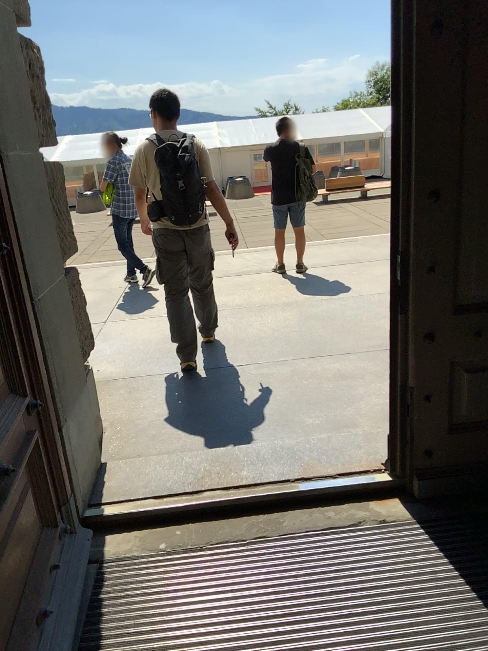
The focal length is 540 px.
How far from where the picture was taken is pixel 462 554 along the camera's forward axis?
1.91 metres

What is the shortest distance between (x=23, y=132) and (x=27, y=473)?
45.9 inches

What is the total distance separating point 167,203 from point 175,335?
864 mm

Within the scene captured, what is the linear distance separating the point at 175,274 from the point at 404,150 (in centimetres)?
204

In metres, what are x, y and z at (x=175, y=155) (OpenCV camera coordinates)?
(-0.40, -0.98, 3.24)

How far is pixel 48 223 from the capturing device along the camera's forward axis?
2188mm

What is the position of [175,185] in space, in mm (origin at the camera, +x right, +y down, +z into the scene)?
(-414, -813, 3305)

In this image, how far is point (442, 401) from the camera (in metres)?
2.13

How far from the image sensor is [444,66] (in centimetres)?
178

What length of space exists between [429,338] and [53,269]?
1499 millimetres

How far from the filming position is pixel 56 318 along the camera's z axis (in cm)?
213

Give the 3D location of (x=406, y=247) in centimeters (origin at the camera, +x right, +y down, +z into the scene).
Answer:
(59, -26, 193)

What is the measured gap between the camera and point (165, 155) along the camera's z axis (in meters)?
3.23

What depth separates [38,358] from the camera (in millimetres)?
1723

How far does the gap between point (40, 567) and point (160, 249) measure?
2323mm

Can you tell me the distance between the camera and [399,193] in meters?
1.89

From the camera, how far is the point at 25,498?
161 centimetres
